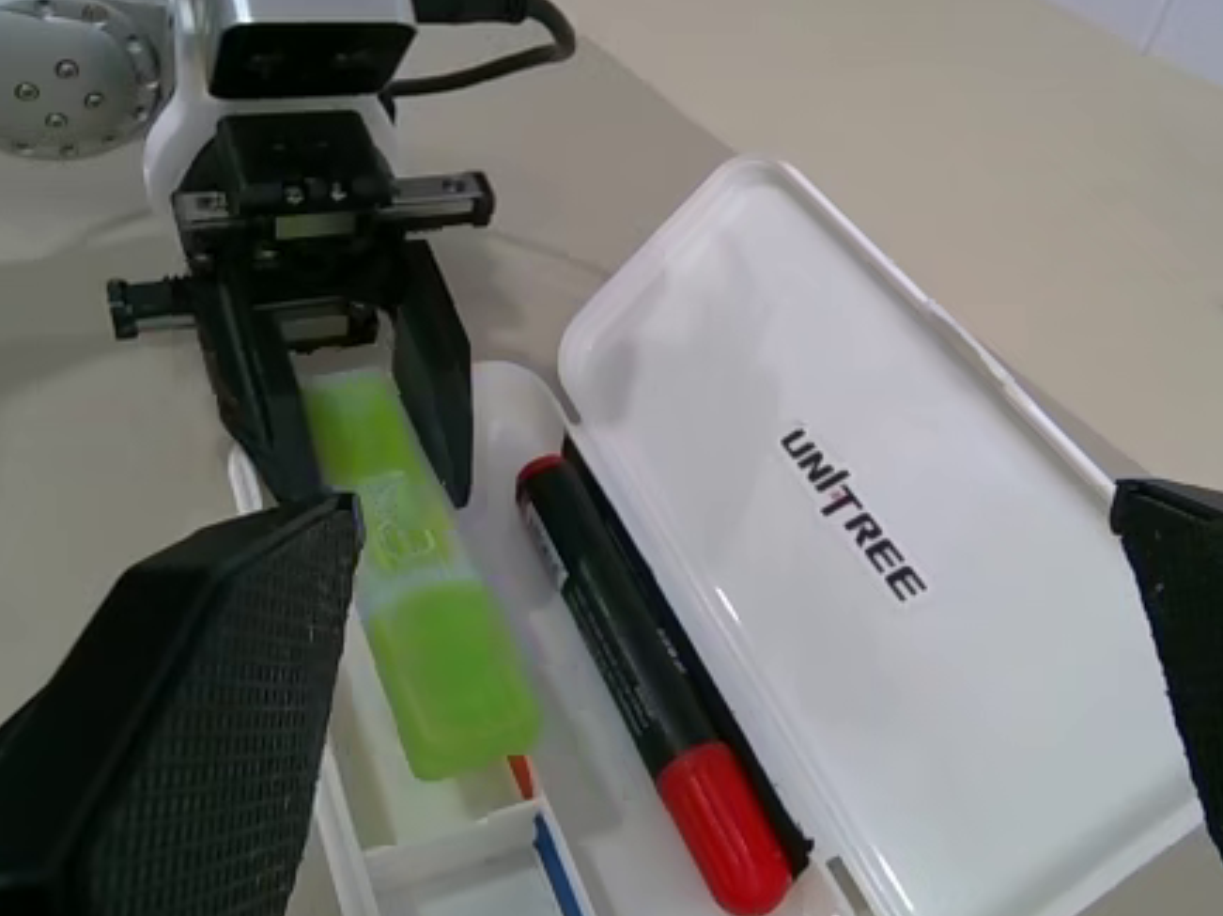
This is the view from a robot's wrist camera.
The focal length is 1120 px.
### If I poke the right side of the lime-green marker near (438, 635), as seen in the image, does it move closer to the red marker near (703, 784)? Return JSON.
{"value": "no"}

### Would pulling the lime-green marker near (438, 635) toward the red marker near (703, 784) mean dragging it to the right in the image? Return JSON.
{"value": "yes"}

